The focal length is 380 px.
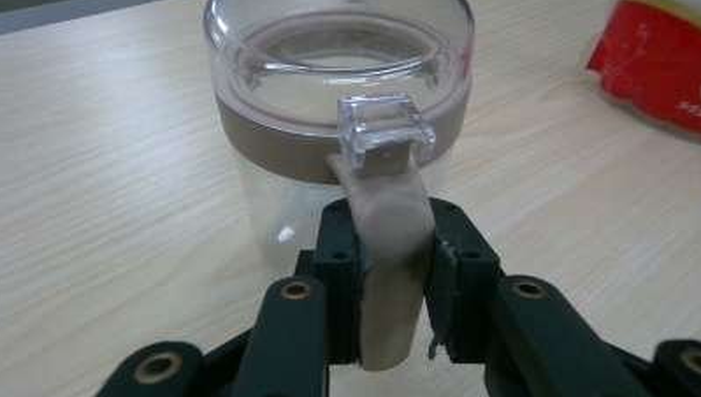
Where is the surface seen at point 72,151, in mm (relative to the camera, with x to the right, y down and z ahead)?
(-168, -28, 233)

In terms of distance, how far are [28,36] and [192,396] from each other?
418 mm

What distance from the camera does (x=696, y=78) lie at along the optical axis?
21.1 centimetres

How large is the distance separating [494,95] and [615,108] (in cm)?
8.2

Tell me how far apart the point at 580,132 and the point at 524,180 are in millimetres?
66

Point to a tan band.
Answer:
(294, 144)

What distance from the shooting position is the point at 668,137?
23.7 centimetres

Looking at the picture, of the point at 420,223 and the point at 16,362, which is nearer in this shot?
the point at 420,223

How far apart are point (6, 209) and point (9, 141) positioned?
64mm

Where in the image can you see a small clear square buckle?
[383,129]

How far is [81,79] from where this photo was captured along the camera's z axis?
0.945ft

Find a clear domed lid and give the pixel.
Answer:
(338,44)

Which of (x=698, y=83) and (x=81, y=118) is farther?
(x=81, y=118)

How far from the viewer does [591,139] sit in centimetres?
23.7

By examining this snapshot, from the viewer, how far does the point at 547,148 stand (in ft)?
0.76

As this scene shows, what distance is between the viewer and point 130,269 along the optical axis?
0.18 meters

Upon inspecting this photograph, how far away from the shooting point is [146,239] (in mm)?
189

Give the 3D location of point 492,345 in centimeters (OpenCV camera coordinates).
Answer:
(2.8, 2.9, 7.4)

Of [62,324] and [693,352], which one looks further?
[62,324]

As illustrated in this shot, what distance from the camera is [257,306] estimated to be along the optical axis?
16.5cm
